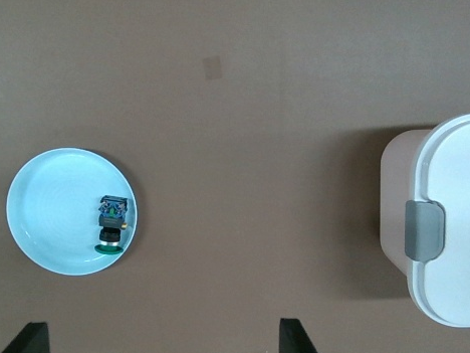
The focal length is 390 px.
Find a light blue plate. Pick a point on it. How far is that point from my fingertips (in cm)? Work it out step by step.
Where the fingertips would meet: pixel (166, 326), depth ≈ 16.4 cm
Light blue plate: pixel (59, 187), depth ≈ 55.6 cm
Forward = object depth - fingertip depth = 55.6 - 16.4 = 39.2 cm
Right of the fingertips ≈ -17.7 cm
Down from the fingertips ≈ -5.1 cm
Straight-line distance = sqrt(forward^2 + right^2 + down^2) = sqrt(39.2^2 + (-17.7)^2 + (-5.1)^2) = 43.3 cm
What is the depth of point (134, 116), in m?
0.54
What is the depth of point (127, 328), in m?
0.59
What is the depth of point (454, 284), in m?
0.42
